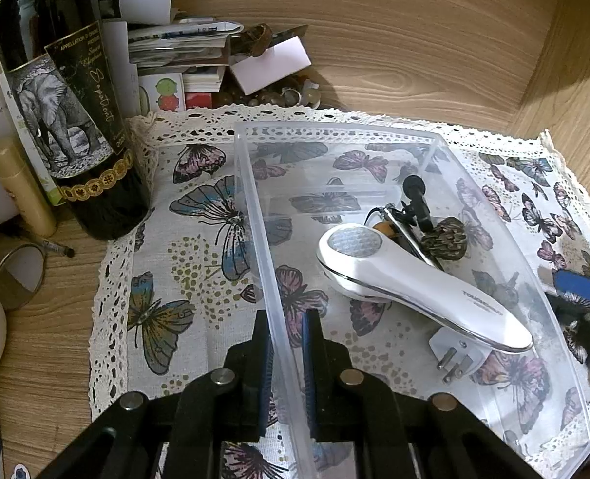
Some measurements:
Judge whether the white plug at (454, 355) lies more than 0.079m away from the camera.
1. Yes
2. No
1
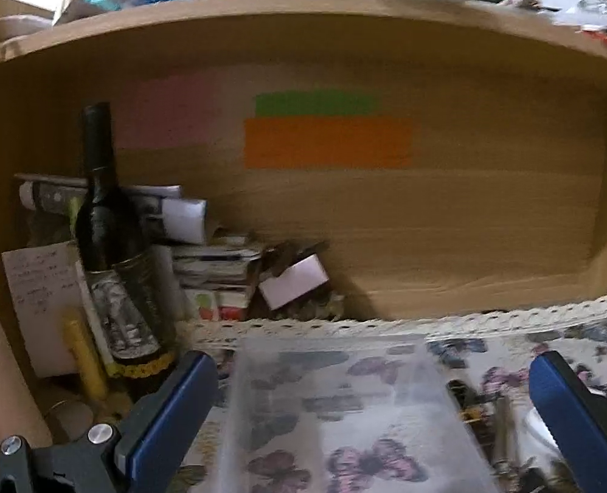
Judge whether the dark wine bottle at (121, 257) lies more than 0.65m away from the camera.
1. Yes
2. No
2
